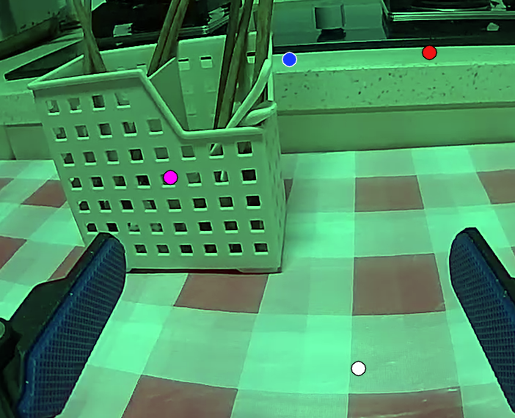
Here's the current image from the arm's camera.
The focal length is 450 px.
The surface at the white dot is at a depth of 22.8 cm.
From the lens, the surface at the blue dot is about 43.8 cm away.
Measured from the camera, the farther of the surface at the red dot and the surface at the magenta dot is the surface at the red dot.
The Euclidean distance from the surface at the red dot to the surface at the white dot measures 32.1 cm.
